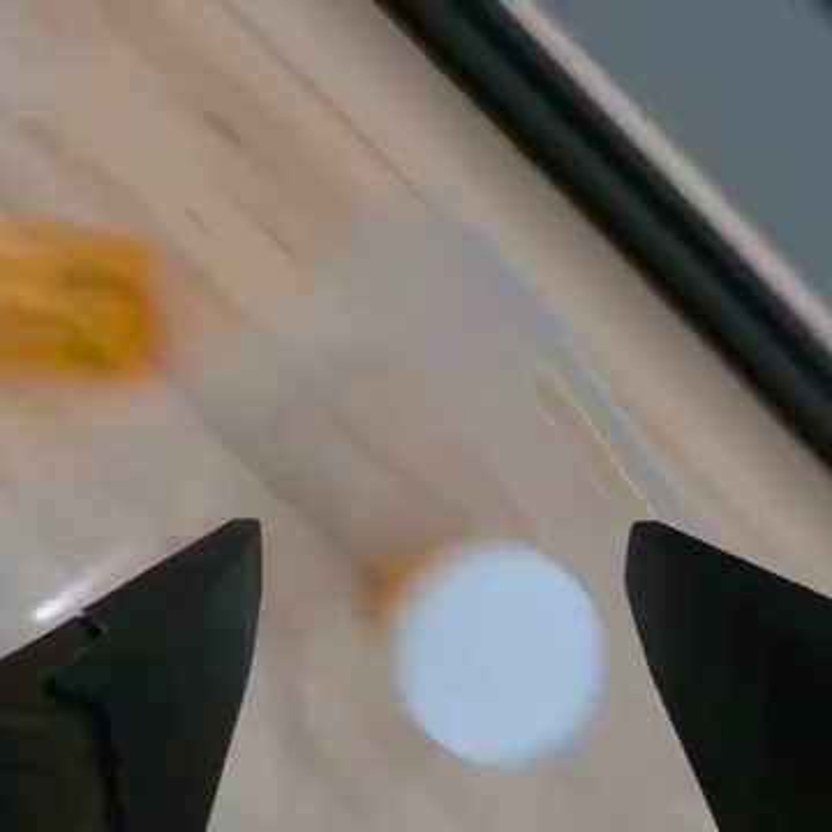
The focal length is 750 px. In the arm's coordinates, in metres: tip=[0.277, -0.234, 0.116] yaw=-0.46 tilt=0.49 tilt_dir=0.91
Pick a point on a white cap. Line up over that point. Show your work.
White cap: pixel (498, 634)
Spot straight below the gripper: (376, 528)
Gap right in the image ≈ 0.019 m
Gap up in the image ≈ -0.021 m
Image right, in the arm's axes = (cos(yaw), sin(yaw)) = (cos(-0.46), sin(-0.46)) = (0.896, -0.444)
Image up, in the arm's axes = (-sin(yaw), cos(yaw)) = (0.444, 0.896)
Move = gap right × image right + gap up × image up = 0.019 × (0.896, -0.444) + (-0.021) × (0.444, 0.896) = (0.008, -0.027) m
Goal = tip + move = (0.277, -0.234) + (0.008, -0.027) = (0.285, -0.261) m
Distance to move = √(0.008² + (-0.027)²) = 0.028 m
Lined up already (within 0.02 m)? 0.028 ≥ 0.02, so no
